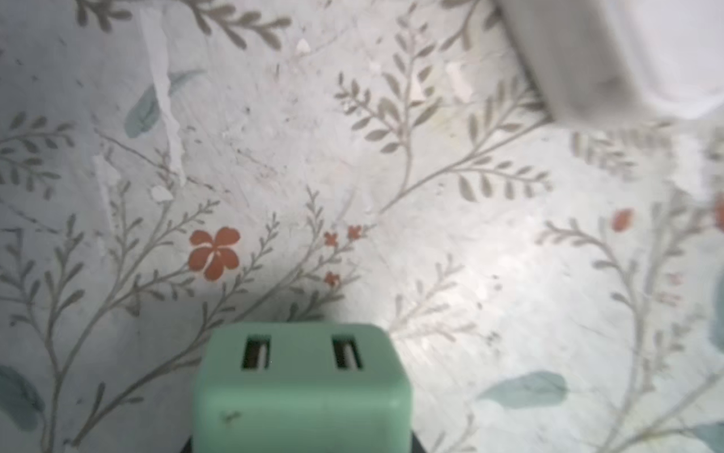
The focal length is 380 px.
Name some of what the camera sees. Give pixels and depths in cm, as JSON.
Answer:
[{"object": "mat", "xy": [284, 149], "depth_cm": 9.8}, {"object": "green plug", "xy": [301, 437], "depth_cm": 6.6}]

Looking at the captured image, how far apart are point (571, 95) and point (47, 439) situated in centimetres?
15.7

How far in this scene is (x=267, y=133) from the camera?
9.7cm

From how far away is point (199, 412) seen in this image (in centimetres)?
6.3

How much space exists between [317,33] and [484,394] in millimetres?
103

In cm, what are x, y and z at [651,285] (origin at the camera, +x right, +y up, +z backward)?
(7.9, -1.5, -12.2)

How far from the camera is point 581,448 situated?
12.3 cm

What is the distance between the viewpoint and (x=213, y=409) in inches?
2.46

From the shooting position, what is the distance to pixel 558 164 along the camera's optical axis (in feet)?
0.372

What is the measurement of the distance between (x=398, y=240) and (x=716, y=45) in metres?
0.070

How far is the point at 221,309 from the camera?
0.322 ft

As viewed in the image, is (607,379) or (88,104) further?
(607,379)

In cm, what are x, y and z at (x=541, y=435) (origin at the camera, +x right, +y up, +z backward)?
(5.0, -5.6, -12.0)

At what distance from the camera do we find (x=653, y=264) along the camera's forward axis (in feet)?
0.399

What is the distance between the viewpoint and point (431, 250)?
0.356ft

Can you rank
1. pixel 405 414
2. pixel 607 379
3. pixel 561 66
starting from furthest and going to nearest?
pixel 607 379 → pixel 561 66 → pixel 405 414

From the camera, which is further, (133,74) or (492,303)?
(492,303)

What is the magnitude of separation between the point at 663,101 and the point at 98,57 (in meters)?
0.125
